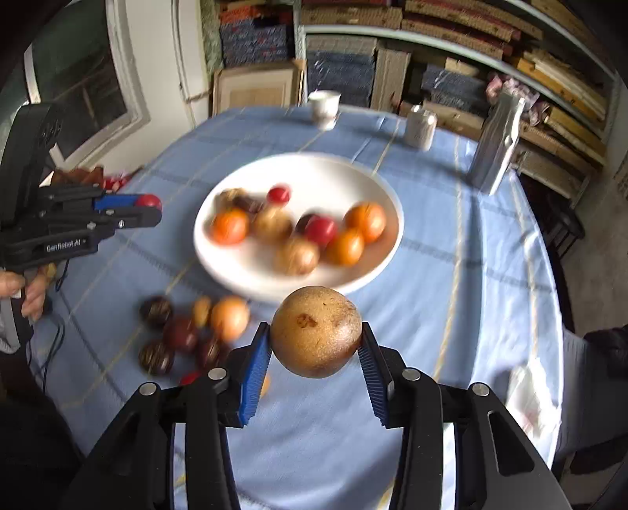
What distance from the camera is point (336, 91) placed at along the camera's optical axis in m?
1.14

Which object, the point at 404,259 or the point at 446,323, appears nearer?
the point at 446,323

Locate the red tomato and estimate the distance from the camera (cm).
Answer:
(148, 201), 16.4 cm

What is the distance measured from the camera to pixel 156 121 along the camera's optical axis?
3.313 feet

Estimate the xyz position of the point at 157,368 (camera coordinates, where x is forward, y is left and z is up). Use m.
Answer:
(0.184, 0.155, -0.099)

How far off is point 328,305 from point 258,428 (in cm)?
15.3

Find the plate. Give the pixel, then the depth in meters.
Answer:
(314, 169), 0.359 meters

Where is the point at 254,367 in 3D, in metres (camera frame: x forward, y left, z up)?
(0.082, 0.023, -0.037)

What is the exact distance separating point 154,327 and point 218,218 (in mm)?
147

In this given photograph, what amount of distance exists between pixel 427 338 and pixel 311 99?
53.4 cm

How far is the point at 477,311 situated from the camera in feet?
0.74

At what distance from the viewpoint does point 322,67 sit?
1.03m

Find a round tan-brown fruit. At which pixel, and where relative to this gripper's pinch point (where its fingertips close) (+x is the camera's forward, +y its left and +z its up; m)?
(316, 336), offset (-0.032, 0.001, 0.008)

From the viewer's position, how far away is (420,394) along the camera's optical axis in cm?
6.2

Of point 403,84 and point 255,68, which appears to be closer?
point 403,84

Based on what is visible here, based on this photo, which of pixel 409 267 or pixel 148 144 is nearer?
pixel 409 267

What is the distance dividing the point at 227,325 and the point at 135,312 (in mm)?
150

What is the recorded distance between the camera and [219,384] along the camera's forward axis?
6.8cm

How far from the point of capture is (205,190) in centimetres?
37.5

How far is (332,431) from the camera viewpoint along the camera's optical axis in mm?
174
